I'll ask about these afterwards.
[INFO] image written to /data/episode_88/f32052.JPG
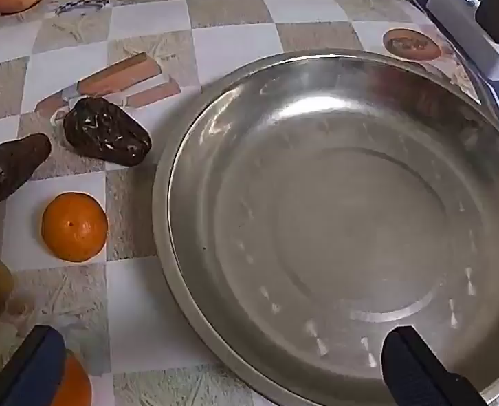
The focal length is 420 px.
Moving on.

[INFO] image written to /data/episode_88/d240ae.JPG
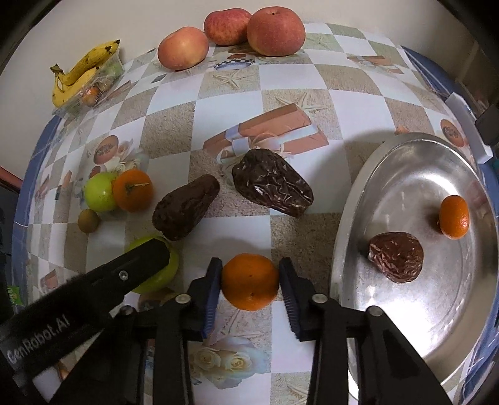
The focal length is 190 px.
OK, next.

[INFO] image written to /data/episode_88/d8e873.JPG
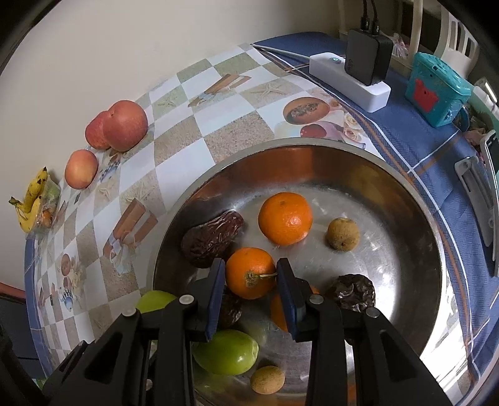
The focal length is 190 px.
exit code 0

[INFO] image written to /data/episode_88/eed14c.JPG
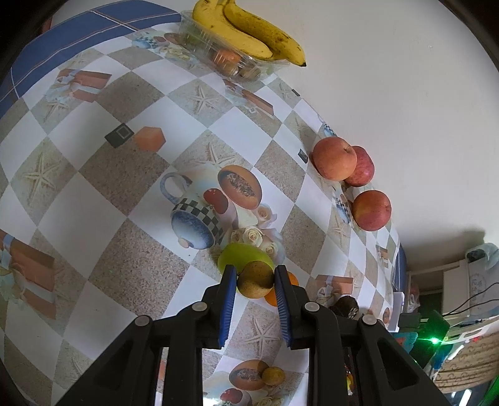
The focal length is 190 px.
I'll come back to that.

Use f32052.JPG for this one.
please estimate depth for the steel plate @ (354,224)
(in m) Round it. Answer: Looks like 0.24 meters.
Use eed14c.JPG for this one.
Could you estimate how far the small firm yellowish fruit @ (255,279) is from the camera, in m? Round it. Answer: About 0.11 meters from the camera.
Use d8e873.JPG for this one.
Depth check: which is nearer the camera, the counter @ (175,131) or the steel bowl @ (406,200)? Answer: The steel bowl is closer.
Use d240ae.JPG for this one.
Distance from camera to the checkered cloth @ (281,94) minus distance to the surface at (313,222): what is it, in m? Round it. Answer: By about 0.02 meters.
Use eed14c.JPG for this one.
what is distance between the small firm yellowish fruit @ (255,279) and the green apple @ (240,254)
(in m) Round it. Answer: approx 0.03 meters
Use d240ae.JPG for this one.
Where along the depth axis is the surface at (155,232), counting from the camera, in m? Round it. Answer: 0.15 meters, roughly.
